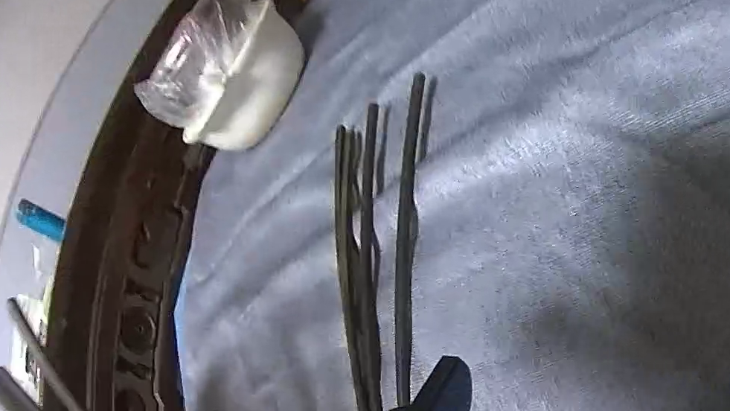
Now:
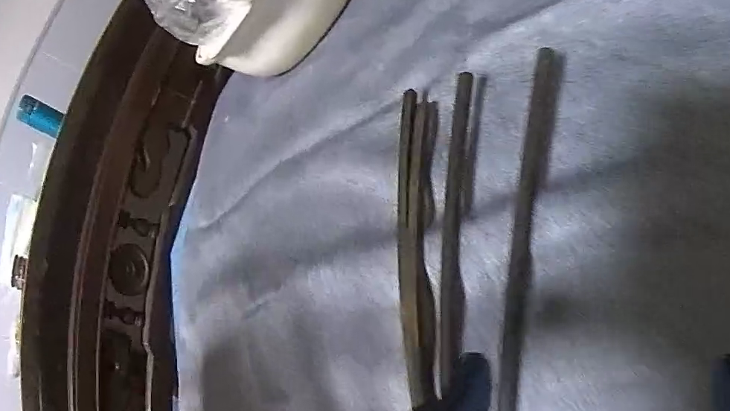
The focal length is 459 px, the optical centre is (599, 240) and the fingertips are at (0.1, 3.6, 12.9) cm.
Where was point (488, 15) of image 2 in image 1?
[391, 65]
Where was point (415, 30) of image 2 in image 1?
[346, 89]
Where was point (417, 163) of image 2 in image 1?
[346, 176]
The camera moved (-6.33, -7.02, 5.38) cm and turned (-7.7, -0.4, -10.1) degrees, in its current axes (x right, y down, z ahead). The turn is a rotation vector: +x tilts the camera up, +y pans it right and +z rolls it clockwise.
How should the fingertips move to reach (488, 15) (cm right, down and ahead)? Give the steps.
Same point in image 1: (391, 65)
Lens distortion: too large to triangulate
Estimated depth ~ 22.4 cm
Right of the camera ~ -6.1 cm
Down from the camera ~ -12.4 cm
Offset = (right, down, depth) - fingertips = (-6.1, -12.4, 22.4) - (0.1, 3.6, 12.9) = (-6.2, -16.0, 9.5) cm
If I closed now, would that point be between the fingertips? no
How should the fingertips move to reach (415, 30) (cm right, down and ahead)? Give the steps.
Same point in image 1: (346, 89)
Lens distortion: too large to triangulate
Estimated depth ~ 24.8 cm
Right of the camera ~ -11.5 cm
Down from the camera ~ -13.1 cm
Offset = (right, down, depth) - fingertips = (-11.5, -13.1, 24.8) - (0.1, 3.6, 12.9) = (-11.6, -16.7, 11.9) cm
If I closed now, would that point be between the fingertips? no
